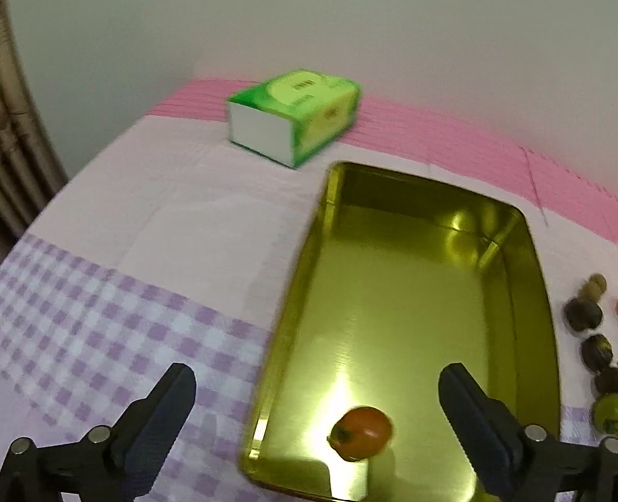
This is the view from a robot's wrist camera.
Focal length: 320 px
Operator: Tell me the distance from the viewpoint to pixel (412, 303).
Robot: It's about 23 cm away.
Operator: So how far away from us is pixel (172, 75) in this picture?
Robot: I'd say 51 cm.
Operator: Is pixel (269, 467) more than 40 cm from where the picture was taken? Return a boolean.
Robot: false
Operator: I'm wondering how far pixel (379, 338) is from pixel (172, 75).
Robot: I'd say 59 cm.
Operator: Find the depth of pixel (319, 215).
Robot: It's 23 cm away.
